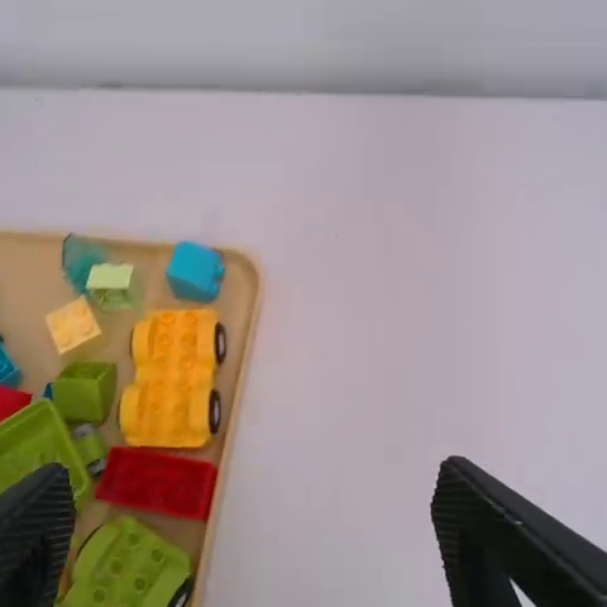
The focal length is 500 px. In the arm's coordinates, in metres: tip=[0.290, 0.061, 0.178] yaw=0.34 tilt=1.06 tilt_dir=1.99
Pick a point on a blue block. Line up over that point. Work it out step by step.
Blue block: pixel (195, 269)
Going straight down, the gripper lands at: (304, 588)
Offset right in the picture: about -0.065 m
Offset up in the picture: about 0.198 m
Picture right, in the arm's axes = (cos(yaw), sin(yaw)) = (cos(0.34), sin(0.34)) = (0.943, 0.333)
Picture up, in the arm's axes = (-sin(yaw), cos(yaw)) = (-0.333, 0.943)
Move = offset right * picture right + offset up * picture up = -0.065 * (0.943, 0.333) + 0.198 * (-0.333, 0.943) = (-0.127, 0.165) m
Target = tip + move = (0.290, 0.061) + (-0.127, 0.165) = (0.163, 0.226) m
Distance to move = sqrt((-0.127)^2 + 0.165^2) = 0.208 m
Lined up before moving (within 0.02 m)? 0.208 >= 0.02, so no
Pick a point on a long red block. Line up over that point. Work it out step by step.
Long red block: pixel (156, 482)
Going straight down, the gripper lands at: (304, 588)
Offset right in the picture: about -0.081 m
Offset up in the picture: about 0.052 m
Picture right, in the arm's axes = (cos(yaw), sin(yaw)) = (cos(0.34), sin(0.34)) = (0.943, 0.333)
Picture up, in the arm's axes = (-sin(yaw), cos(yaw)) = (-0.333, 0.943)
Move = offset right * picture right + offset up * picture up = -0.081 * (0.943, 0.333) + 0.052 * (-0.333, 0.943) = (-0.094, 0.022) m
Target = tip + move = (0.290, 0.061) + (-0.094, 0.022) = (0.196, 0.083) m
Distance to move = sqrt((-0.094)^2 + 0.022^2) = 0.097 m
Lined up before moving (within 0.02 m)? 0.097 >= 0.02, so no
